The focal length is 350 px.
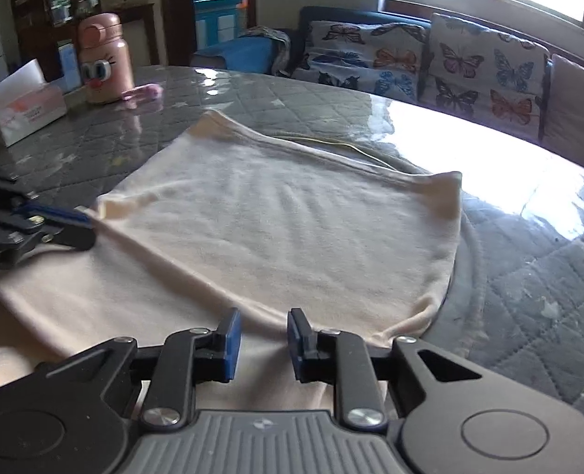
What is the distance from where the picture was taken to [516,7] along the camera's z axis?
153.5 cm

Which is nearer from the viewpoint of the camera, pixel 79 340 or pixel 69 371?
pixel 69 371

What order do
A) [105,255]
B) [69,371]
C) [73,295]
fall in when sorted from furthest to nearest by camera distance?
[105,255] → [73,295] → [69,371]

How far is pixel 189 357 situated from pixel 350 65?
5.407 ft

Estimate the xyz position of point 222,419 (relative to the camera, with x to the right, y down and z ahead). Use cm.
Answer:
(-1.2, 3.3, 5.5)

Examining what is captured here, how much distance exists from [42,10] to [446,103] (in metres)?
4.53

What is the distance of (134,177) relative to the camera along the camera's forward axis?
290 mm

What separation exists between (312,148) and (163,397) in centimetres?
31.2

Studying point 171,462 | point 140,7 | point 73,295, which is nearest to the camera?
point 171,462

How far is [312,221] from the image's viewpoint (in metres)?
0.26

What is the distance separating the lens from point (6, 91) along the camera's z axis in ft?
1.18

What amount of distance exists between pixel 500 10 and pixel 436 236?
2399 millimetres

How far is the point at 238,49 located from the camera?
53.22 inches

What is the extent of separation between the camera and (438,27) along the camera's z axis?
1.32 m

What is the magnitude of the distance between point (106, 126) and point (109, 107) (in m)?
0.09

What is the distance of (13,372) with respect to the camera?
128 mm

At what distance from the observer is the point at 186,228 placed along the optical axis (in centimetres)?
25.2

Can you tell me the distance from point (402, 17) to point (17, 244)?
6.180 feet

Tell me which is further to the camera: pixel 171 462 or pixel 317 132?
pixel 317 132

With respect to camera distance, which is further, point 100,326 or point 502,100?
point 502,100

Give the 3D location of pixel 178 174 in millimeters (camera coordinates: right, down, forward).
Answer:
(-106, -58, 307)

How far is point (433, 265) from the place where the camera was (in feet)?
0.75

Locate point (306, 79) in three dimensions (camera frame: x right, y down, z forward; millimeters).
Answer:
(76, -730, 1484)
